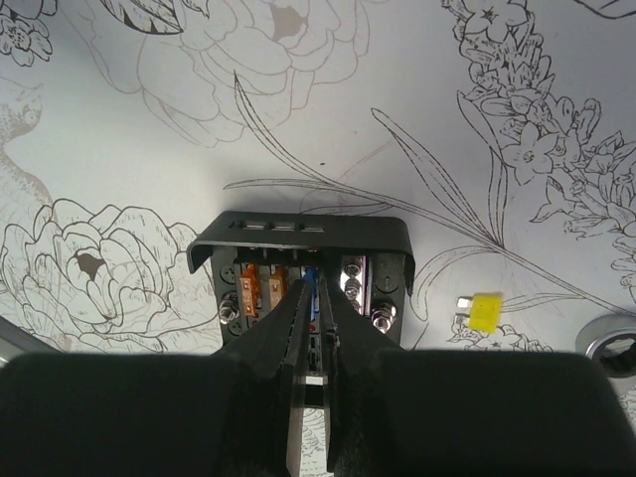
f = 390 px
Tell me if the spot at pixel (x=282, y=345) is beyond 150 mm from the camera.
No

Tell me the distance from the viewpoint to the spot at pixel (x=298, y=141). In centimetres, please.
I'd estimate 16.2 cm.

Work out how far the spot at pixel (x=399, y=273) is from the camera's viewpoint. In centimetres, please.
It's roughly 15.9 cm from the lens.

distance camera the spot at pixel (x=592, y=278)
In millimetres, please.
172 mm, roughly.

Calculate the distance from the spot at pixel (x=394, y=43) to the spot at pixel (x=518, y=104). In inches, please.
Roughly 2.1 in in a straight line.

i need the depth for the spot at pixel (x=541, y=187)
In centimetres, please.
Approximately 15.8 cm.

